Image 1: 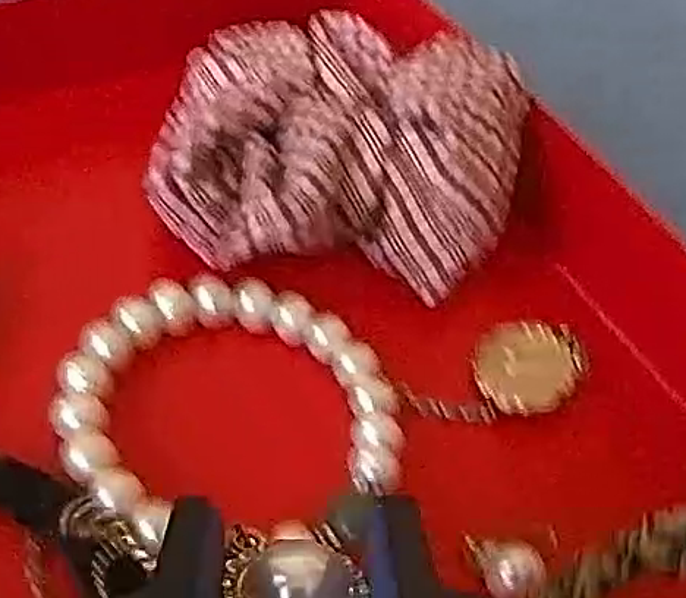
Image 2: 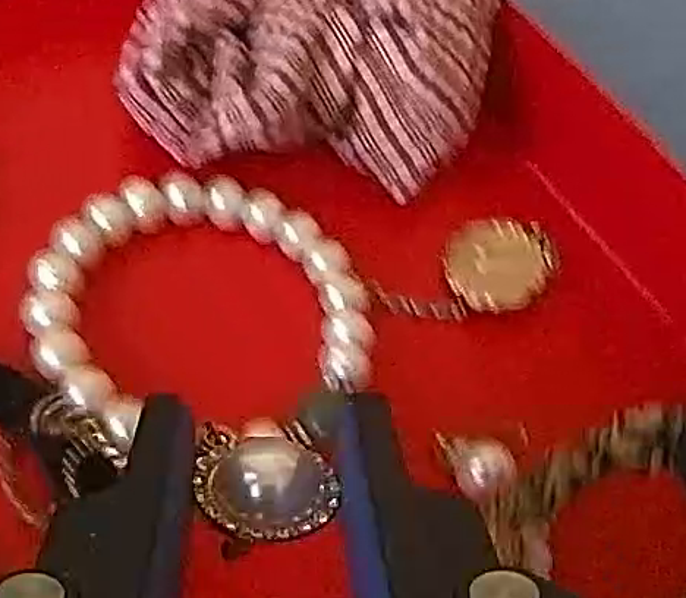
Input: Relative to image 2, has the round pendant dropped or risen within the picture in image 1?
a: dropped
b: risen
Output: a
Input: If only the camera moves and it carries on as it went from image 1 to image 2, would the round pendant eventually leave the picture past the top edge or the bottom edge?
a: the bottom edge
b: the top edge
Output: b
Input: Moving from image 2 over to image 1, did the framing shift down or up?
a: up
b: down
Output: a
